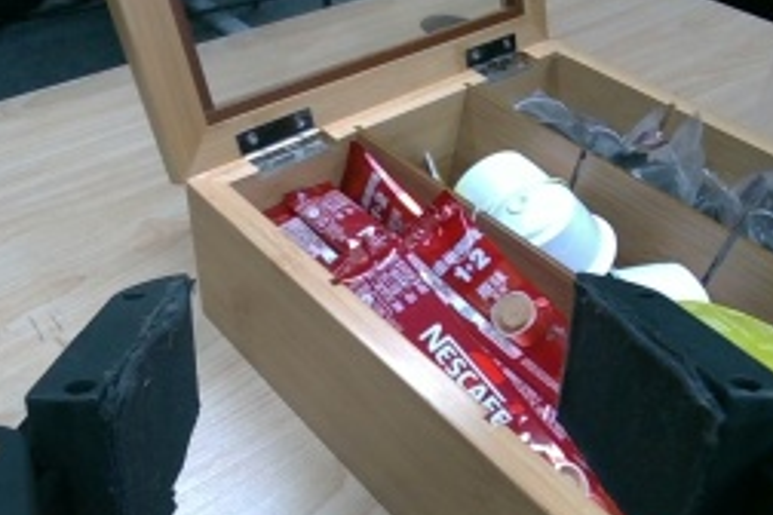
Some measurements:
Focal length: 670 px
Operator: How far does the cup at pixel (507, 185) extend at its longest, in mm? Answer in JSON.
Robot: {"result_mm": 70}
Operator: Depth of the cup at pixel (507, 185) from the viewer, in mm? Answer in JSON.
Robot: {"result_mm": 281}
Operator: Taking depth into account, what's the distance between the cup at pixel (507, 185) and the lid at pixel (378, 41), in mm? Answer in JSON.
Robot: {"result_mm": 94}
